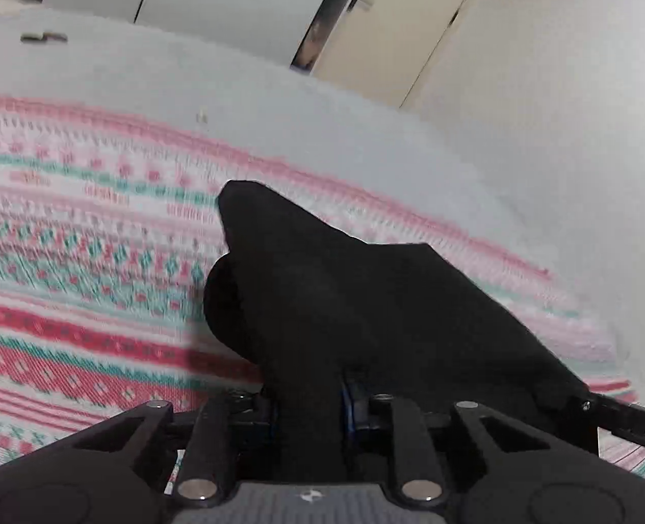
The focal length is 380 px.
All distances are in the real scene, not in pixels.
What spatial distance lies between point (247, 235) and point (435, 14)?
265.7cm

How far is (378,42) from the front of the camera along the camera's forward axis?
215.6cm

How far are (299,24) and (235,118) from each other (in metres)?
1.491

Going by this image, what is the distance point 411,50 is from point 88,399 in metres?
2.681

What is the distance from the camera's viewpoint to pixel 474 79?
1.991m

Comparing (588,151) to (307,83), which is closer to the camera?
(307,83)

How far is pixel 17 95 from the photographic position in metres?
0.318

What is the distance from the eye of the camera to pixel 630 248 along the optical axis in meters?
1.103

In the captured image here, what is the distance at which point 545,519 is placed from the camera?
0.138 ft

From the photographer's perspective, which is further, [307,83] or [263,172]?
[307,83]

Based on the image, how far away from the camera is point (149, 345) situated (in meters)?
0.185

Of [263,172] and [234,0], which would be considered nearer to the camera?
[263,172]

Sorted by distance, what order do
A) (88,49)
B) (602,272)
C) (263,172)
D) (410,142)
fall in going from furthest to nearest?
1. (602,272)
2. (410,142)
3. (88,49)
4. (263,172)

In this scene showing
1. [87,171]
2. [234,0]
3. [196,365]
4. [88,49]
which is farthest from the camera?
[234,0]

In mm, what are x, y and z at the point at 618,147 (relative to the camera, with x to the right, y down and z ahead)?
(1243, -510, 1173)

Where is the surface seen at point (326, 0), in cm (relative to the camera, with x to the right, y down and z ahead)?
(3.0, -133.6, 158.4)

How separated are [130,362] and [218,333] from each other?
0.170 feet

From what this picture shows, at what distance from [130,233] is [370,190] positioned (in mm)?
365

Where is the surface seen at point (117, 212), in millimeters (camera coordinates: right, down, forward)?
(-154, -40, 254)

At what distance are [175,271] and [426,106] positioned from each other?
2509mm

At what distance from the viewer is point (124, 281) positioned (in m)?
0.210

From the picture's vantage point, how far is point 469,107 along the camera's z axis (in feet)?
6.614

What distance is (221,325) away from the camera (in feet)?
0.655
